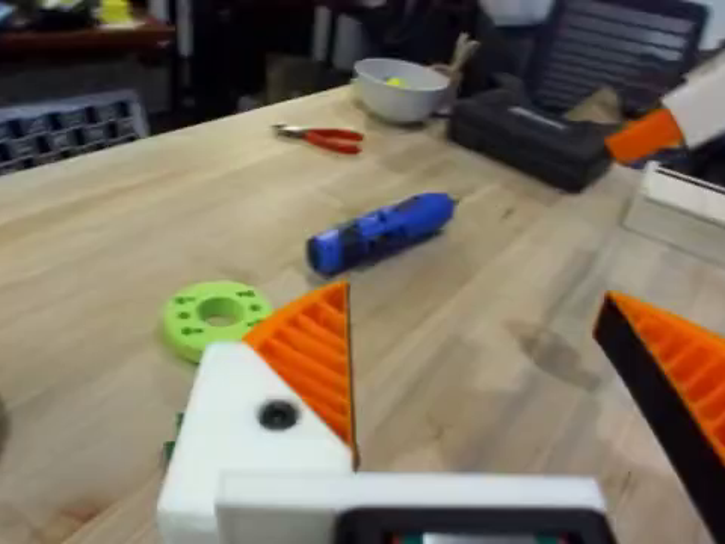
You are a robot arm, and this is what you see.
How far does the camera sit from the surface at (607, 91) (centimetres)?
146.3 centimetres
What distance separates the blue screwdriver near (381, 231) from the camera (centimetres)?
55.9 centimetres
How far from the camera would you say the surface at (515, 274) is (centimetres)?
60.8 centimetres
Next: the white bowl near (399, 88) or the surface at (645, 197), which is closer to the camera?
The surface at (645, 197)
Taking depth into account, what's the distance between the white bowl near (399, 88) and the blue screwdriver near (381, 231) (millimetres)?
371 millimetres
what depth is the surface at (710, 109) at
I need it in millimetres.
333 millimetres
